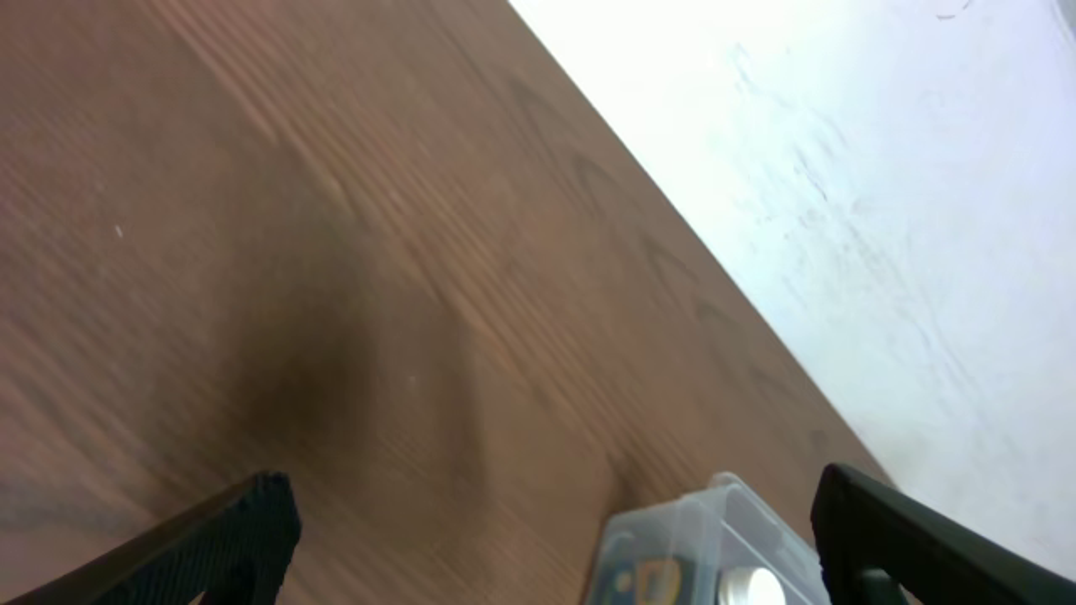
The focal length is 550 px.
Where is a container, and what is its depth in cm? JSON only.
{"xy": [681, 540], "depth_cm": 31.4}
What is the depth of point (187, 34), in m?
0.307
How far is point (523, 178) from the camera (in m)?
0.465
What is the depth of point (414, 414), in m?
0.313
